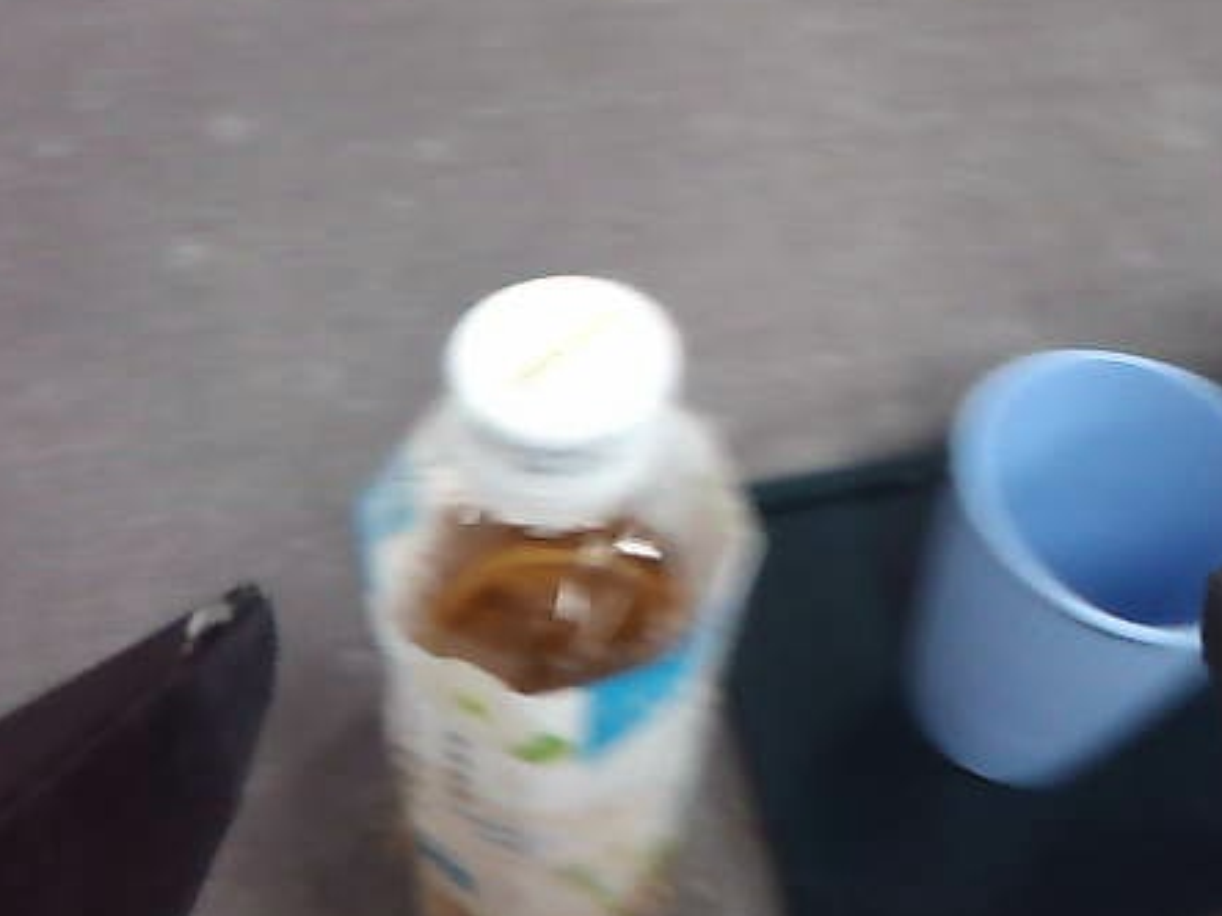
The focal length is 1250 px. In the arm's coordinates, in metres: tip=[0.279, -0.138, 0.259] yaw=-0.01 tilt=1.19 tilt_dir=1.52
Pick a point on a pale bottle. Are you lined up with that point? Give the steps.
Pale bottle: at (553, 699)
Where the gripper would land if it went straight down: below the image
Gap right in the image ≈ -0.023 m
Gap up in the image ≈ 0.032 m
Image right, in the arm's axes = (cos(yaw), sin(yaw)) = (cos(-0.01), sin(-0.01)) = (1.000, -0.010)
Image up, in the arm's axes = (-sin(yaw), cos(yaw)) = (0.010, 1.000)
Move = gap right × image right + gap up × image up = -0.023 × (1.000, -0.010) + 0.032 × (0.010, 1.000) = (-0.023, 0.032) m
New position = tip + move = (0.279, -0.138) + (-0.023, 0.032) = (0.256, -0.106) m
Length of the move = √((-0.023)² + 0.032²) = 0.039 m
Lined up (within 0.02 m)? 0.039 ≥ 0.02, so no
